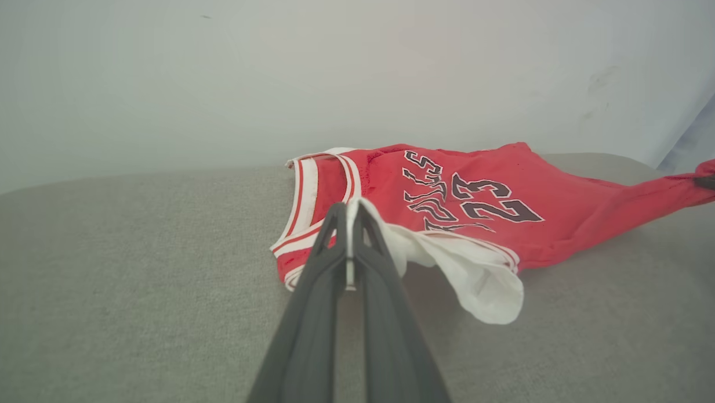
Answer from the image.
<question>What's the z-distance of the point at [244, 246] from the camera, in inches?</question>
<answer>around 10.4 in</answer>
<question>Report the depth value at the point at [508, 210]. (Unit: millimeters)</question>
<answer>around 331 mm</answer>
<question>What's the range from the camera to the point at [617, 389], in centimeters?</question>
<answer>around 19.2 cm</answer>
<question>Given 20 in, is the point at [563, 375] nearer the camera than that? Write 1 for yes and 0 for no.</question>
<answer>1</answer>
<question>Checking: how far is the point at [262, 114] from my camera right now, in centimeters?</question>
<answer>around 49.5 cm</answer>
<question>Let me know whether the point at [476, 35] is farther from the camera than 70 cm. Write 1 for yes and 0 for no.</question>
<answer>0</answer>
